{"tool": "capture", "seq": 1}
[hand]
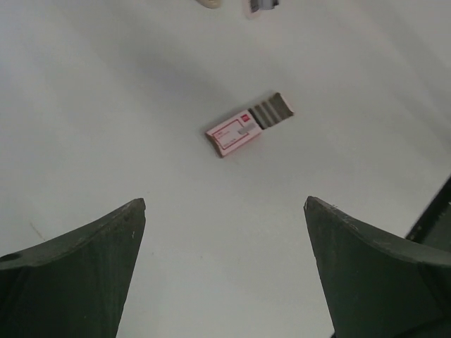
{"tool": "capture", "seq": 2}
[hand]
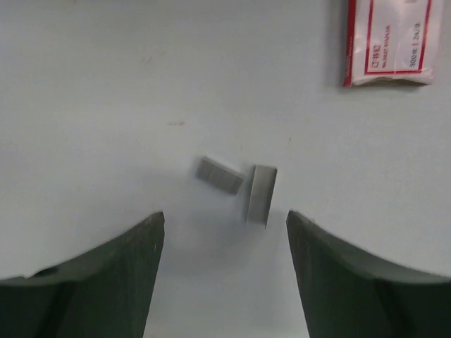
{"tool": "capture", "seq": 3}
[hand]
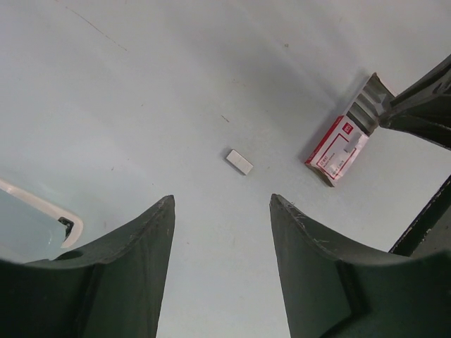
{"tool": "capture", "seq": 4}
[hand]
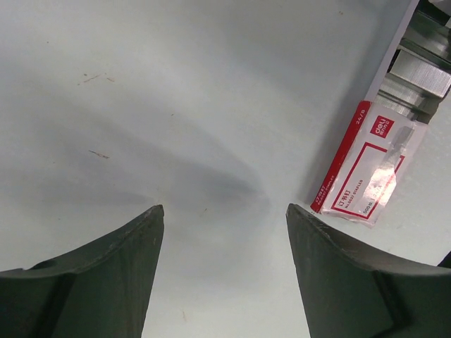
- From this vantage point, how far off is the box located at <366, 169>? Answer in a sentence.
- It's roughly 149 millimetres from the lens.
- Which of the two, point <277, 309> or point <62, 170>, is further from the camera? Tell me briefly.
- Point <277, 309>.
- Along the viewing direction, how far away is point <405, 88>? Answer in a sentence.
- Its depth is about 139 millimetres.
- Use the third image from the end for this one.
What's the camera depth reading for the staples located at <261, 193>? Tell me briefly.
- Estimated at 164 millimetres.
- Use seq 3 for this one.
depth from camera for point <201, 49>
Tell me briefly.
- Close to 274 millimetres.
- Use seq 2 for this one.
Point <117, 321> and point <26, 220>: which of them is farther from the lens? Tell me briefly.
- Looks like point <26, 220>.
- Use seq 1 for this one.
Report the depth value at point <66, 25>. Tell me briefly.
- Maybe 369 millimetres.
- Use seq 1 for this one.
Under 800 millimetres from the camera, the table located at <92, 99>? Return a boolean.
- True
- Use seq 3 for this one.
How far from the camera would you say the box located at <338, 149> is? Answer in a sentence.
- The box located at <338, 149> sits about 294 millimetres away.
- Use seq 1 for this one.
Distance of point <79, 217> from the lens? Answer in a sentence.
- The camera is 300 millimetres from point <79, 217>.
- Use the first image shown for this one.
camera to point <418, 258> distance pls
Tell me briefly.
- About 73 millimetres from the camera.
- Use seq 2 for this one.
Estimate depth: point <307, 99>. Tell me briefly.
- Approximately 151 millimetres.
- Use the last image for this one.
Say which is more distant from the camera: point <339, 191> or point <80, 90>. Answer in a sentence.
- I think point <339, 191>.
